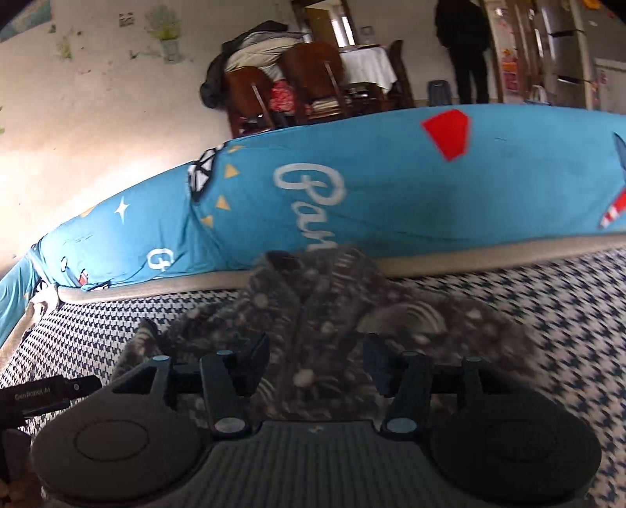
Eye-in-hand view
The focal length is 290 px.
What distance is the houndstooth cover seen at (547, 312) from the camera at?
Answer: 207 millimetres
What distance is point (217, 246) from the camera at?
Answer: 383 millimetres
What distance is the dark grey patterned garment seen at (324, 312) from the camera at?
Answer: 273 millimetres
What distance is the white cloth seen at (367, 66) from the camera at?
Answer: 1380 millimetres
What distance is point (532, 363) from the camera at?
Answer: 151 millimetres
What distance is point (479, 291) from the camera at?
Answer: 256 millimetres
